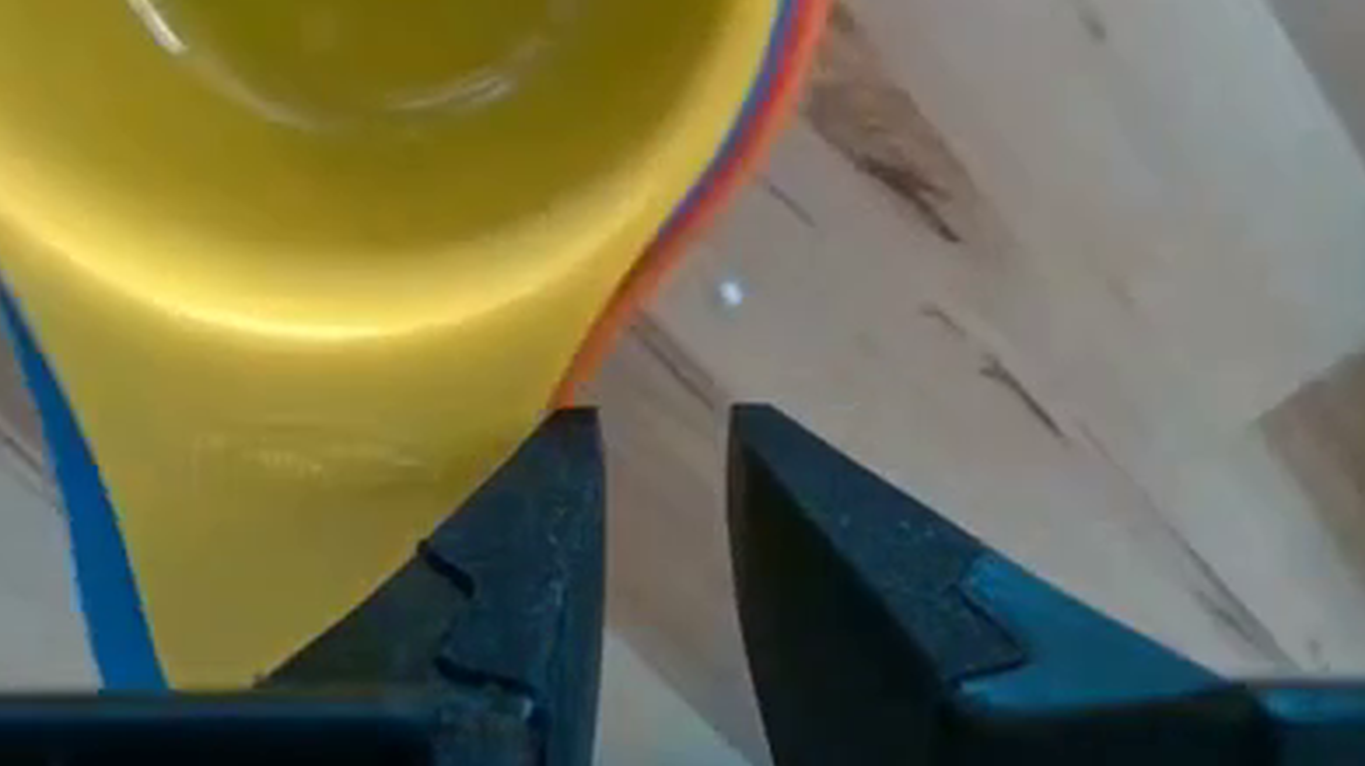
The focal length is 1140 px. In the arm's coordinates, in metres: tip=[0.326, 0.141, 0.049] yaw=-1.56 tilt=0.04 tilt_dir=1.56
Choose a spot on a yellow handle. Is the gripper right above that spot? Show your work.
Yellow handle: pixel (316, 515)
Where the gripper would land: (658, 249)
Offset right in the picture ≈ -0.033 m
Offset up in the picture ≈ -0.003 m
Picture right, in the arm's axes = (cos(yaw), sin(yaw)) = (cos(-1.56), sin(-1.56)) = (0.011, -1.000)
Picture up, in the arm's axes = (-sin(yaw), cos(yaw)) = (1.000, 0.011)
Move = offset right × picture right + offset up × picture up = -0.033 × (0.011, -1.000) + (-0.003) × (1.000, 0.011) = (-0.003, 0.033) m
New position = tip + move = (0.326, 0.141) + (-0.003, 0.033) = (0.323, 0.174) m
Length of the move = √((-0.003)² + 0.033²) = 0.033 m
Lined up (within 0.02 m)? 0.033 ≥ 0.02, so no
